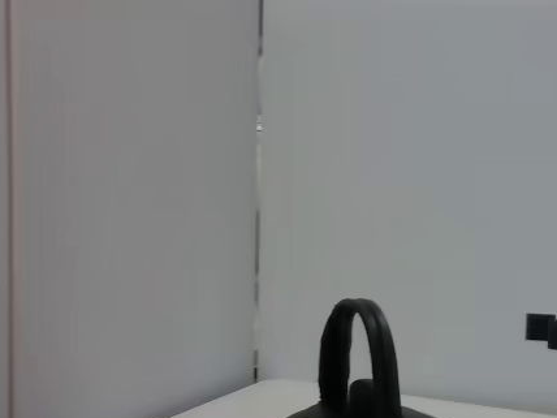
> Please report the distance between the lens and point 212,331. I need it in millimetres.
Maybe 856 mm.
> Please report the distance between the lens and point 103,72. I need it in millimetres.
Maybe 682 mm.
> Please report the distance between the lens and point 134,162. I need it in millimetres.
Maybe 725 mm.
